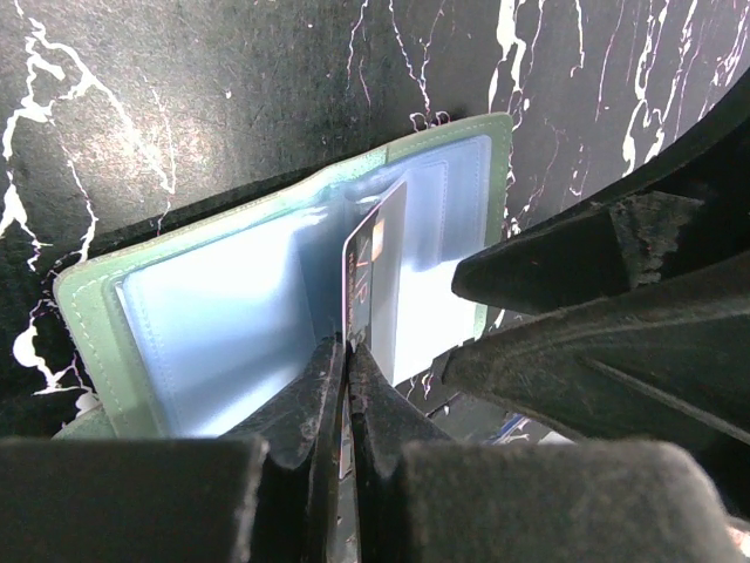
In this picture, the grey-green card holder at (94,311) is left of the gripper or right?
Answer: Left, as far as I can tell.
